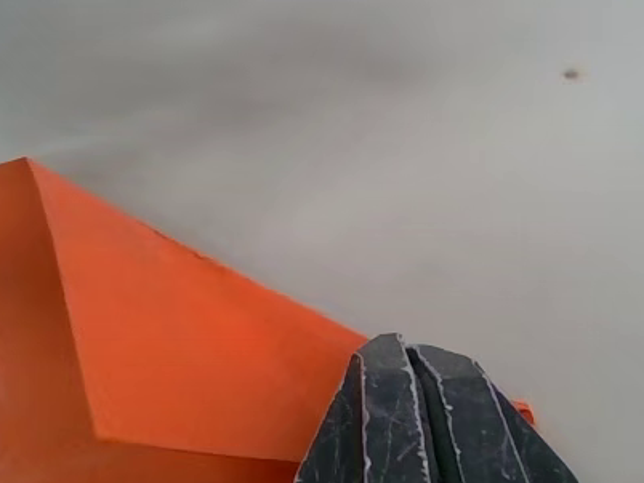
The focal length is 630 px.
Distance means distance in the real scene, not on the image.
| spatial distance the spot at (x=558, y=311) to the spot at (x=330, y=187) | 5.3 cm |
| 3D dist the spot at (x=343, y=277) to the spot at (x=434, y=23) | 8.0 cm |
| camera-to-spot at (x=569, y=405) distance | 10.1 cm |
| the spot at (x=343, y=277) distance from viewpoint | 12.1 cm |
| the spot at (x=558, y=311) distance to camera | 11.2 cm |
| the spot at (x=434, y=23) distance from lens | 16.3 cm |
| the spot at (x=524, y=264) distance from lens | 11.9 cm |
| 3D dist the spot at (x=569, y=405) to the spot at (x=524, y=264) | 2.9 cm |
